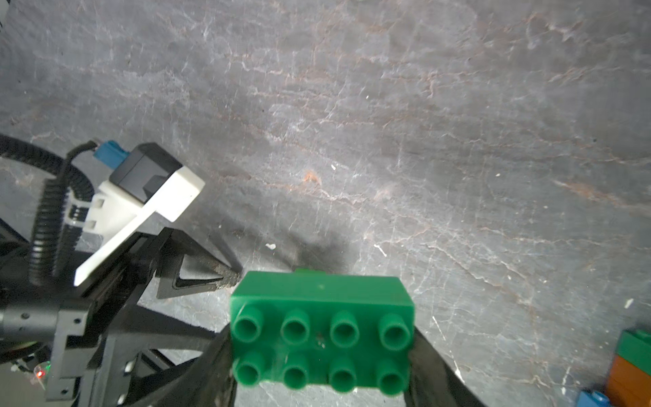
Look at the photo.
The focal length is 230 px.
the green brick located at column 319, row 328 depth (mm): 77
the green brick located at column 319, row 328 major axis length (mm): 59
